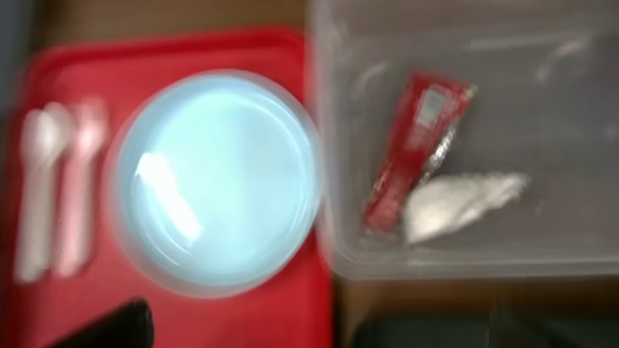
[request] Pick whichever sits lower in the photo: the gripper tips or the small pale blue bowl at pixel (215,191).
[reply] the gripper tips
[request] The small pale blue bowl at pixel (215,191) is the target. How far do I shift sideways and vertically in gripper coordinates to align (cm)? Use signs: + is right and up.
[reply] (-9.4, -7.9)
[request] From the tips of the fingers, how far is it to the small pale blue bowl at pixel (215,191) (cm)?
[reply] 26.0
